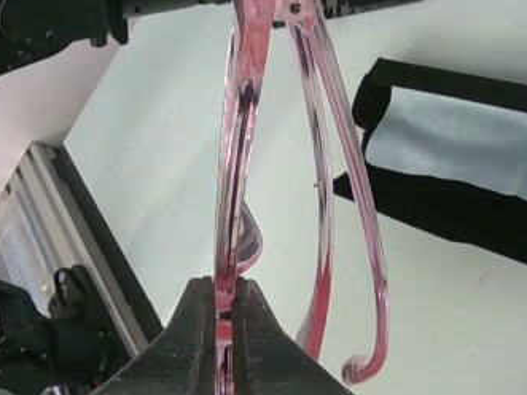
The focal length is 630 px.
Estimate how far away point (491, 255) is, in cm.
38.9
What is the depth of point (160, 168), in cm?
63.0
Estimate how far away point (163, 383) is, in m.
0.085
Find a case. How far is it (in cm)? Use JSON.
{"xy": [487, 209], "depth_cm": 39.4}
